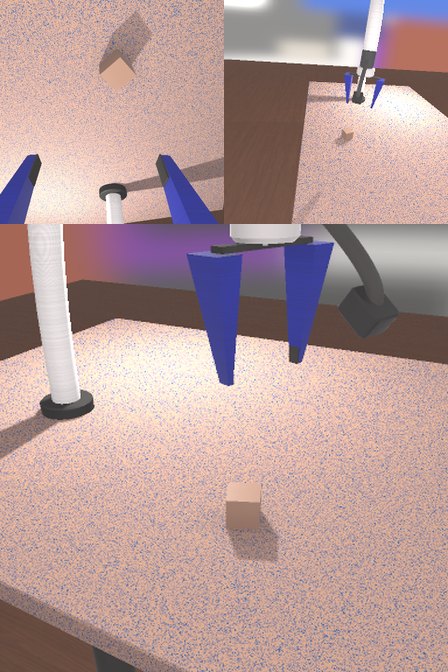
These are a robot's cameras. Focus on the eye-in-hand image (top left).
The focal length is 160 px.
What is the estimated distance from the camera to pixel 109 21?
21.9cm

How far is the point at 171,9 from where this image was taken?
219mm

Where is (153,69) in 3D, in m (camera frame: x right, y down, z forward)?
(0.069, -0.073, 0.274)

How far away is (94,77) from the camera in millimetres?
272

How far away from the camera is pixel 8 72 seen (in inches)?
9.87

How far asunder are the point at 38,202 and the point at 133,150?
17.06 inches

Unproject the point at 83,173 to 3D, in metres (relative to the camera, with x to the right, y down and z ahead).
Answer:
(-0.087, 0.182, 0.470)

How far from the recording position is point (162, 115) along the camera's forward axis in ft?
1.134

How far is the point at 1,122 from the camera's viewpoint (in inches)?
12.57

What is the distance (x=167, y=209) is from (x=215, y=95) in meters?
0.537

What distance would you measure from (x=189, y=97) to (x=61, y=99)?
0.247 m

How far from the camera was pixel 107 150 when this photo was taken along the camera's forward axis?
0.407 metres

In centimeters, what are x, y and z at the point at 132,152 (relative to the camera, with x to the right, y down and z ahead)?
(5.0, 10.1, 41.8)

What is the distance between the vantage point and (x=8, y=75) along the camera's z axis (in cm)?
25.5

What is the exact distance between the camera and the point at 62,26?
21.5 centimetres
